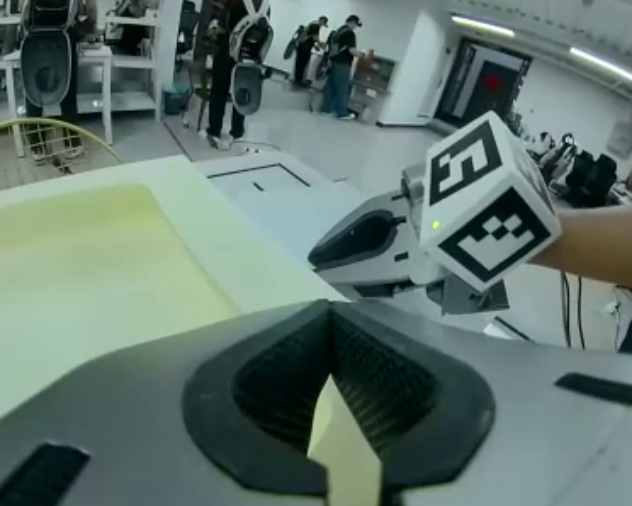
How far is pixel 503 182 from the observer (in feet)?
0.357

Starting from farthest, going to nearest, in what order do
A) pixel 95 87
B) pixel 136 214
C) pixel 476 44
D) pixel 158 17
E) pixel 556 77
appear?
pixel 476 44, pixel 556 77, pixel 95 87, pixel 158 17, pixel 136 214

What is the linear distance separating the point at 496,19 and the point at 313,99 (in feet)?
12.084

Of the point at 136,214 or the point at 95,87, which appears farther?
the point at 95,87

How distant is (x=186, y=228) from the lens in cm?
18.5

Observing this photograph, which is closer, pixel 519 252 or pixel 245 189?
pixel 519 252

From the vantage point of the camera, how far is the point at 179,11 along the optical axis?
1.680 m

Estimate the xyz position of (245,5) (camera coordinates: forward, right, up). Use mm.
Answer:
(1300, -575, 1807)

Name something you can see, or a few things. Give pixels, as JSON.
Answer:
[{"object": "yellow strip", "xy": [344, 471]}]

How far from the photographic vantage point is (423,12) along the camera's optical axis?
283.7cm

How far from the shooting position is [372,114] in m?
4.200

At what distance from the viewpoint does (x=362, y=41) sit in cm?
356.3

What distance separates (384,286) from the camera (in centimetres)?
20.5

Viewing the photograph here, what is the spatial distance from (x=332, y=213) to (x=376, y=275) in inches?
6.74

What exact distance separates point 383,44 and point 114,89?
429.8 cm

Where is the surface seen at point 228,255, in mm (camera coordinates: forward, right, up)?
(180, -62, -3)

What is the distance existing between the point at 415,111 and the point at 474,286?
19.282 feet

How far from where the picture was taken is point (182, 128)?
217.1cm
